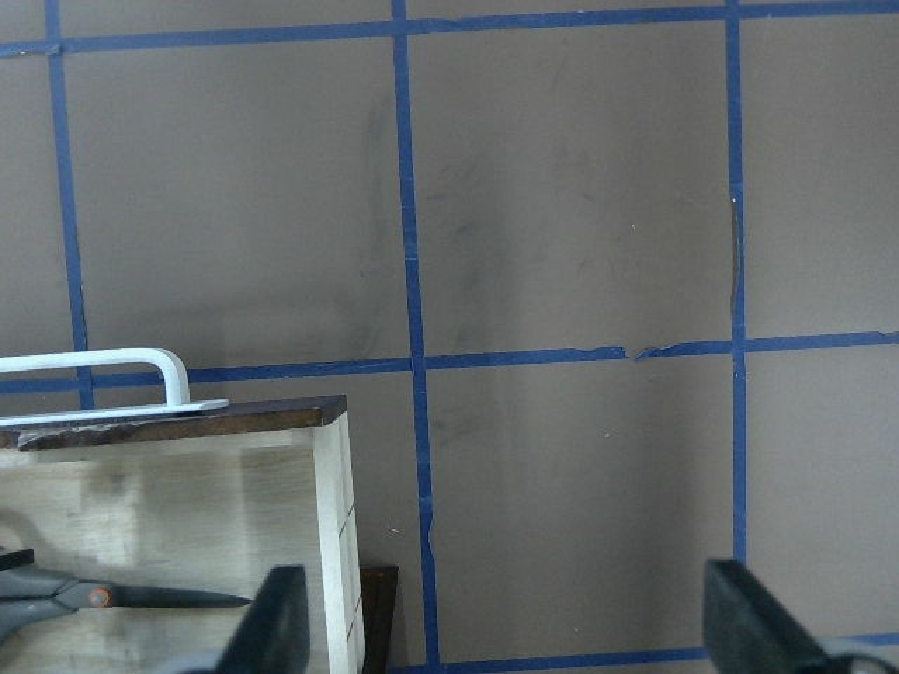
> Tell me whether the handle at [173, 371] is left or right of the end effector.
left
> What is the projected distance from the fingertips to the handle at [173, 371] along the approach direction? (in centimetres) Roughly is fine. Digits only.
17
